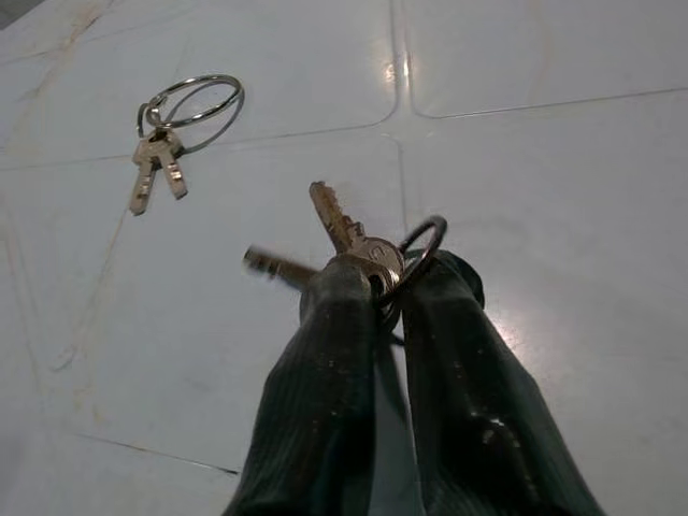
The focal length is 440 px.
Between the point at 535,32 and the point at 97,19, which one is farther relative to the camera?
the point at 97,19

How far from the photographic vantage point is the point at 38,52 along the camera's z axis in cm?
30.7

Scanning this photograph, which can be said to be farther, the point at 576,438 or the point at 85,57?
the point at 85,57

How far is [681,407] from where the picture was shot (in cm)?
7.7

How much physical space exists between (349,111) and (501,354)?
4.21 inches

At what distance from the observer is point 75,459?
0.11 metres

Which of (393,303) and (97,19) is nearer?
(393,303)

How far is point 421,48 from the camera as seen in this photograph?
0.16 m

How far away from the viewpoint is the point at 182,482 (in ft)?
0.33

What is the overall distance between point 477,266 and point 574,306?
2.2 cm

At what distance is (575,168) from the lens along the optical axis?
0.11 meters

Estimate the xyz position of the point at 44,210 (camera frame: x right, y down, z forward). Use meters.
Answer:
(-0.127, -0.017, 0.185)

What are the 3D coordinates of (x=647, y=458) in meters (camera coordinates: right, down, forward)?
(0.053, 0.036, 0.075)

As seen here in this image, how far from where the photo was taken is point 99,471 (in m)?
0.11

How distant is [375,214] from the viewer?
0.12 m

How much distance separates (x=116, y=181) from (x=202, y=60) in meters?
0.07

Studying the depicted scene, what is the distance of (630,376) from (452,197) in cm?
5.8
